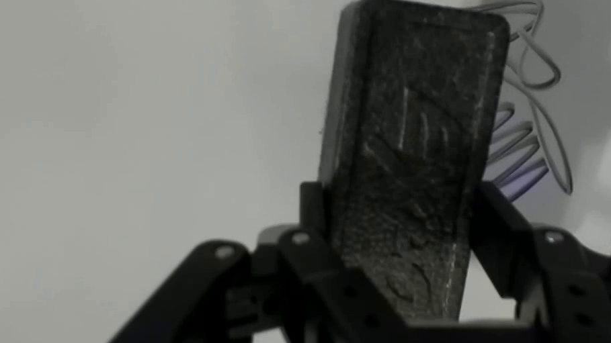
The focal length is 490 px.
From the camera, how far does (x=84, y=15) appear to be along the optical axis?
276 millimetres

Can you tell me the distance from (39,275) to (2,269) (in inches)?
1.05

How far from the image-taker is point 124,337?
9.0 centimetres

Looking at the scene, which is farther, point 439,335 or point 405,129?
point 405,129

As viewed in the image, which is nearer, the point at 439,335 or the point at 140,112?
the point at 439,335

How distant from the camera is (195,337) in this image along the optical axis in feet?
0.311

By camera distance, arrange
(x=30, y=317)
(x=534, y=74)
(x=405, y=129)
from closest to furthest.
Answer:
(x=405, y=129), (x=534, y=74), (x=30, y=317)

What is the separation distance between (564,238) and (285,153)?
182 mm

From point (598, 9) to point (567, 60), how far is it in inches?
1.05

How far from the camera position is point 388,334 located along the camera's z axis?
84 millimetres

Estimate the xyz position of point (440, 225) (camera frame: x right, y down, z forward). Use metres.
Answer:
(0.042, 0.017, 0.155)

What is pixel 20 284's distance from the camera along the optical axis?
0.336m

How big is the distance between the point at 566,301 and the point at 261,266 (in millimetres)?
66

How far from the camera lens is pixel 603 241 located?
273 mm

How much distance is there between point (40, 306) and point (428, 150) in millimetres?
306

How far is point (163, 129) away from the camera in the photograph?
291 millimetres

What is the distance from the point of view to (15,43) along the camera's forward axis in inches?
11.24

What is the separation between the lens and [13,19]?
0.923ft

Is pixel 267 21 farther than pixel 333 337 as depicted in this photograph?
Yes

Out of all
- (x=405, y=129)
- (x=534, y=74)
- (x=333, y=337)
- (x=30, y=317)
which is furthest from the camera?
(x=30, y=317)

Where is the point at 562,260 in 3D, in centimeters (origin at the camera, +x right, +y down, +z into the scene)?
(5.9, 2.0, 11.4)

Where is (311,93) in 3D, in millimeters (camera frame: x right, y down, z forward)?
(3, -44, 274)

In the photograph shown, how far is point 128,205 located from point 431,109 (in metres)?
0.223
